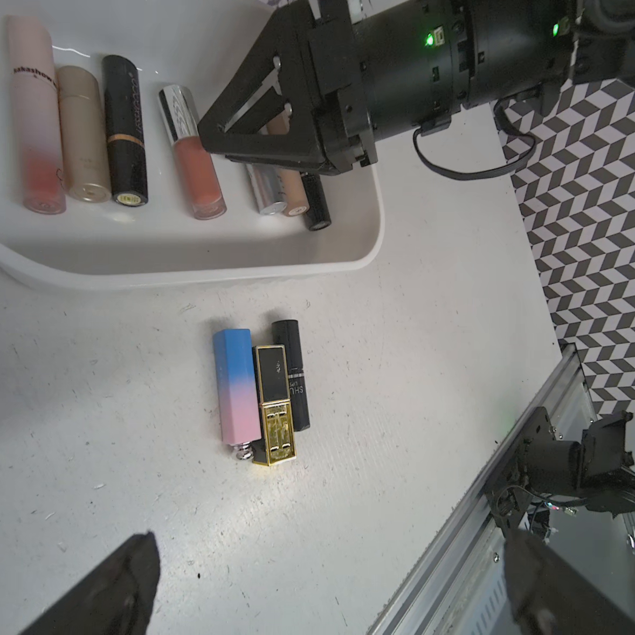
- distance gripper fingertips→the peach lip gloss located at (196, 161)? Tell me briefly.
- Looks like 23.7 cm.
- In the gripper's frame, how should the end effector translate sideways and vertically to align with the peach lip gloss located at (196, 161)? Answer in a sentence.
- It's 8.0 cm left and 7.6 cm up in the gripper's frame.
